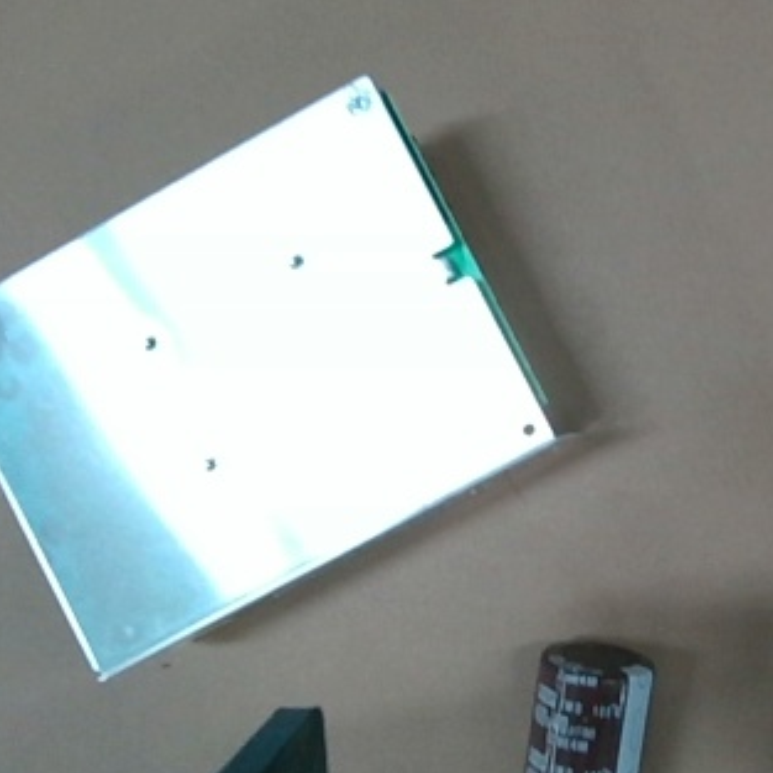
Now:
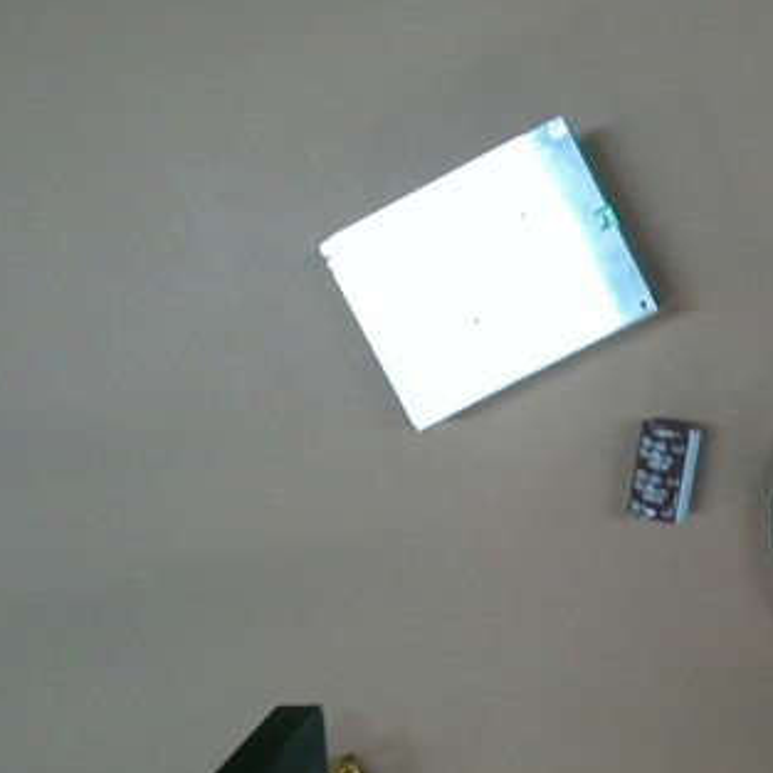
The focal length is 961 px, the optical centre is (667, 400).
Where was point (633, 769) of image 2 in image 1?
out of view
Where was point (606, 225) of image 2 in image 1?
[455, 278]
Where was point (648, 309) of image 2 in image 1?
[541, 436]
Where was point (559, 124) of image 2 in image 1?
[366, 92]
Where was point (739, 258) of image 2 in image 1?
[720, 341]
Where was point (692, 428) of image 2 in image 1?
[636, 663]
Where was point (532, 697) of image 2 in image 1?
out of view
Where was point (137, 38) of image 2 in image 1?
out of view
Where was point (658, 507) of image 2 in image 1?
out of view
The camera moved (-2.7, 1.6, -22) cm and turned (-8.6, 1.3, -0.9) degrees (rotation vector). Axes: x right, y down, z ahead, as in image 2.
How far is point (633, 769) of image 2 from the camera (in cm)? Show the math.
In image 1: out of view, so can't triangulate
Depth by eye ≈ 51.5 cm
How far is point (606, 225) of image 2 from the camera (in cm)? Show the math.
In image 1: (455, 278)
Lens distortion: small
With the camera's turn undone = (455, 278) rotated by (8.6, -1.3, 0.9) degrees = (428, 123)
Disparity in x = 428 - 606 = -178 px
Pixels from centre = 428 - 667 = -239 px
Depth = (focal length * move right - pixels from centre * move ahead) / disparity = (961 * (-2.7) - (-239) * (-22)) / (-178) = (-2594.7 - 5258) / (-178) = -7852.7 / (-178) = 44.1 cm
